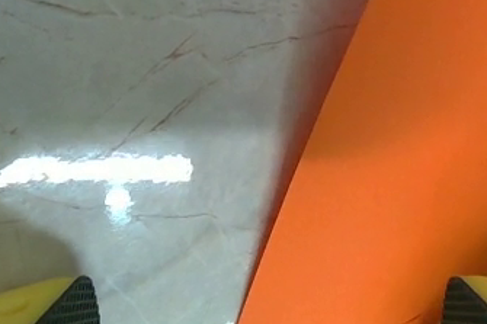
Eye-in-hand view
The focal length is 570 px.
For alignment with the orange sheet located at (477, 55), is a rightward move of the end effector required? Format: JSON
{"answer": true}

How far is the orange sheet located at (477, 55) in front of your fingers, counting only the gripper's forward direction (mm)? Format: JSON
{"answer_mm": 50}

